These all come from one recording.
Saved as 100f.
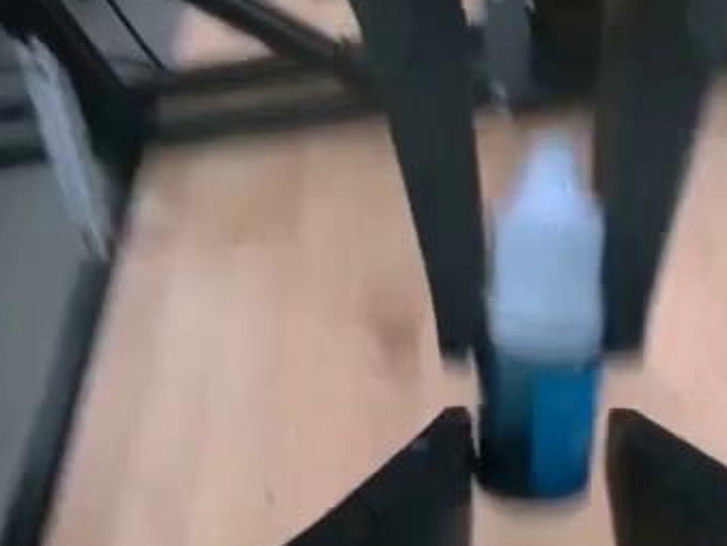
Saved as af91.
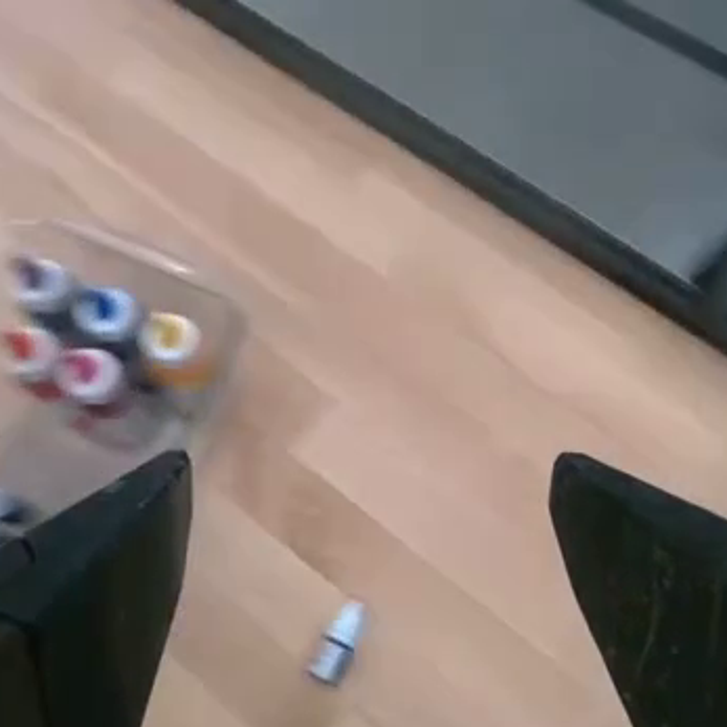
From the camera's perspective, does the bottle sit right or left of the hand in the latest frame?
left

